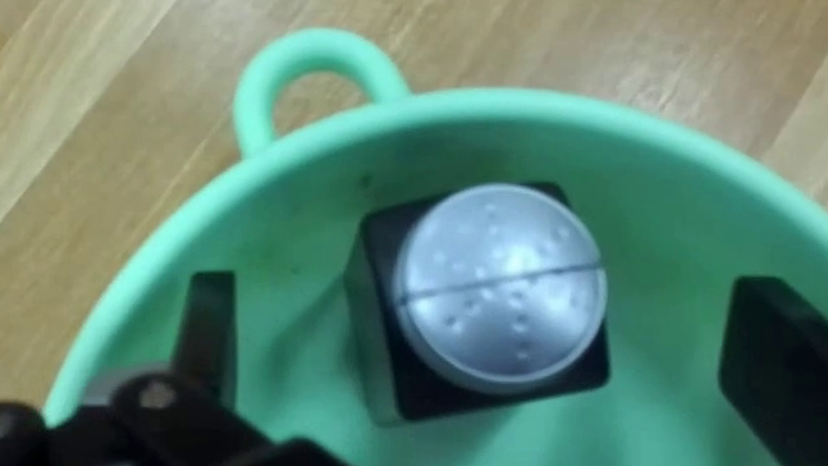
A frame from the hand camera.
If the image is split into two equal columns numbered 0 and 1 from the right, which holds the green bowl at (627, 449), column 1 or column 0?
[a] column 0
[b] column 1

[a]

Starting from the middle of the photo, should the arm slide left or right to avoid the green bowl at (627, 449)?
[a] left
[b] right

[a]

